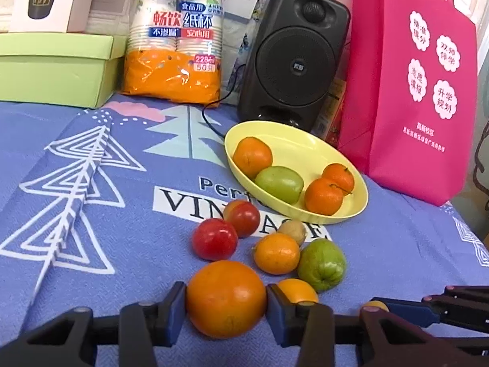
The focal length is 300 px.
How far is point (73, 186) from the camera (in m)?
0.224
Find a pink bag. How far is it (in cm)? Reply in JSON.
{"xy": [414, 74], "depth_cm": 38.4}
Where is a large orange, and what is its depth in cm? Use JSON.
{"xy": [226, 298], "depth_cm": 13.0}
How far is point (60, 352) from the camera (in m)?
0.063
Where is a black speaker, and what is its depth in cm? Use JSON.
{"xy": [294, 54], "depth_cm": 37.6}
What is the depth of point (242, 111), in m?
0.438
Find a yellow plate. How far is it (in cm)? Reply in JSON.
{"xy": [294, 142], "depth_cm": 42.7}
